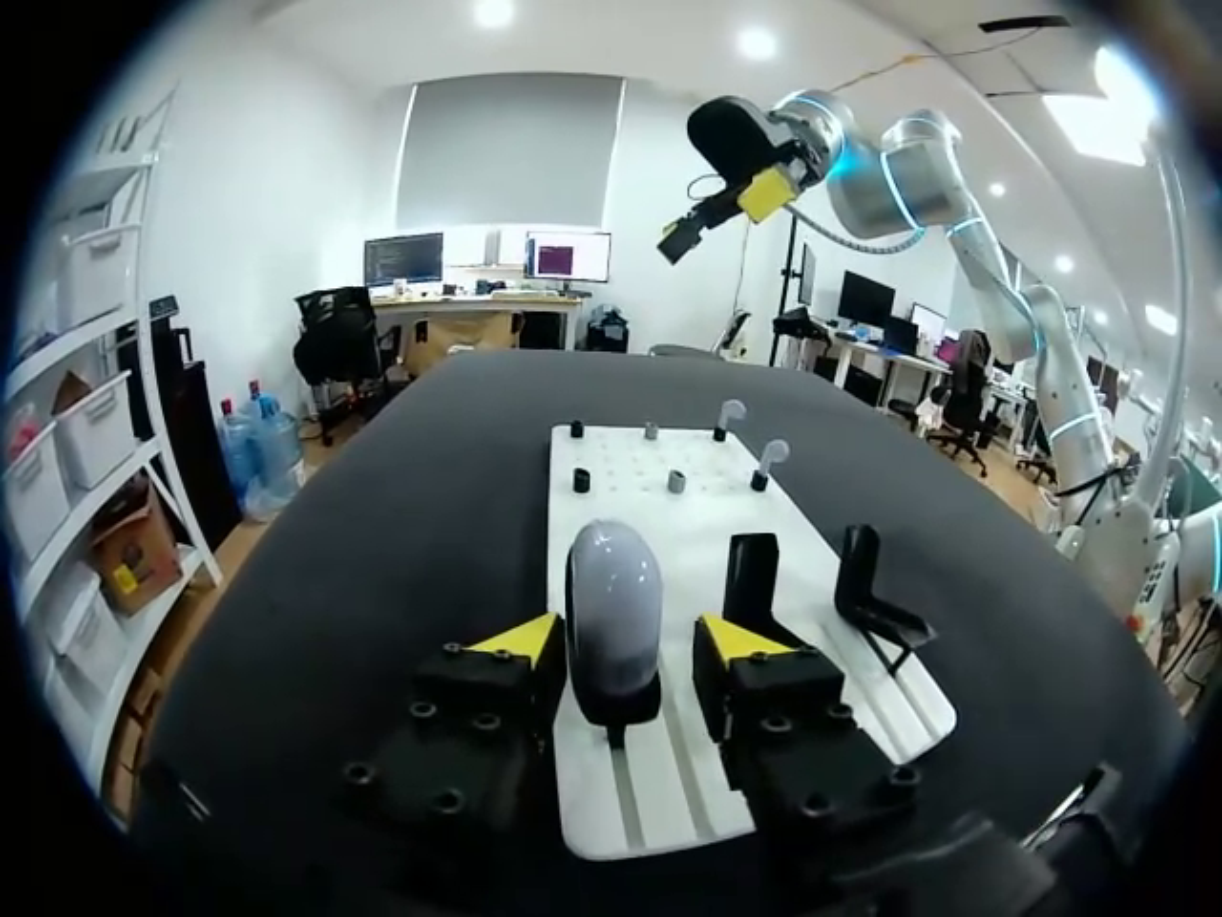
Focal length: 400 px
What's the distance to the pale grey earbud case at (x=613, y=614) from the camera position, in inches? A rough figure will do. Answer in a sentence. Measured from the camera, the pale grey earbud case at (x=613, y=614) is 4 in away.
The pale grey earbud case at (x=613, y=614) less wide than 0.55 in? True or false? false
